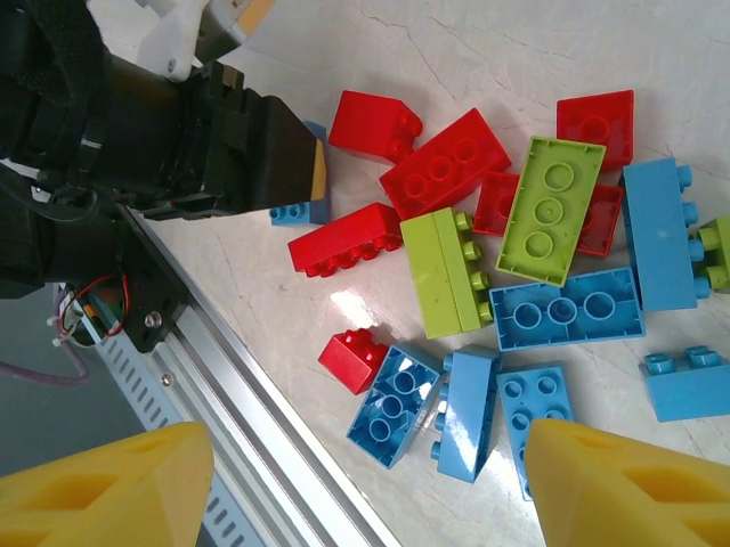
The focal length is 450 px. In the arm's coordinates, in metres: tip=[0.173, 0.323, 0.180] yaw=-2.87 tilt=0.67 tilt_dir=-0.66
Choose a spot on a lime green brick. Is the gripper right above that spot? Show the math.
Lime green brick: at (561, 170)
Where the gripper would land: (487, 362)
Gap right in the image ≈ 0.037 m
Gap up in the image ≈ 0.089 m
Image right, in the arm's axes = (cos(yaw), sin(yaw)) = (cos(-2.87), sin(-2.87)) = (-0.963, -0.268)
Image up, in the arm's axes = (-sin(yaw), cos(yaw)) = (0.268, -0.963)
Move = gap right * image right + gap up * image up = 0.037 * (-0.963, -0.268) + 0.089 * (0.268, -0.963) = (-0.012, -0.096) m
Goal = tip + move = (0.173, 0.323) + (-0.012, -0.096) = (0.161, 0.227) m
Distance to move = sqrt((-0.012)^2 + (-0.096)^2) = 0.097 m
Lined up (within 0.02 m)? 0.097 >= 0.02, so no
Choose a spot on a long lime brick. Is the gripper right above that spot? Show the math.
Long lime brick: at (429, 272)
Where the gripper would land: (487, 362)
Gap right in the image ≈ -0.028 m
Gap up in the image ≈ 0.045 m
Image right, in the arm's axes = (cos(yaw), sin(yaw)) = (cos(-2.87), sin(-2.87)) = (-0.963, -0.268)
Image up, in the arm's axes = (-sin(yaw), cos(yaw)) = (0.268, -0.963)
Move = gap right * image right + gap up * image up = -0.028 * (-0.963, -0.268) + 0.045 * (0.268, -0.963) = (0.039, -0.036) m
Goal = tip + move = (0.173, 0.323) + (0.039, -0.036) = (0.212, 0.287) m
Distance to move = sqrt(0.039^2 + (-0.036)^2) = 0.053 m
Lined up (within 0.02 m)? 0.053 >= 0.02, so no
